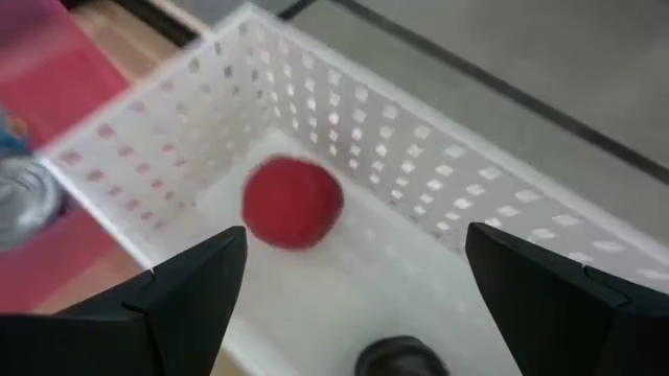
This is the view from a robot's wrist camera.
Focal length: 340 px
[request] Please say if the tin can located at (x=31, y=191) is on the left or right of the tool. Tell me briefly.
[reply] Easy: left.
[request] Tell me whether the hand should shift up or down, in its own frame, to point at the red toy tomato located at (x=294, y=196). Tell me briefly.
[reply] It's down in the gripper's frame.
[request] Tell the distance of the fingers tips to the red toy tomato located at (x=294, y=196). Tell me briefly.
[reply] That's about 10.6 cm.
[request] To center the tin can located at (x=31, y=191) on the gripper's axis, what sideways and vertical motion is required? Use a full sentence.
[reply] It's 23.4 cm to the left and 3.7 cm down in the gripper's frame.
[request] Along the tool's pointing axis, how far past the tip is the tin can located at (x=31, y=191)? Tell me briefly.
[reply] 13.6 cm in the pointing direction.
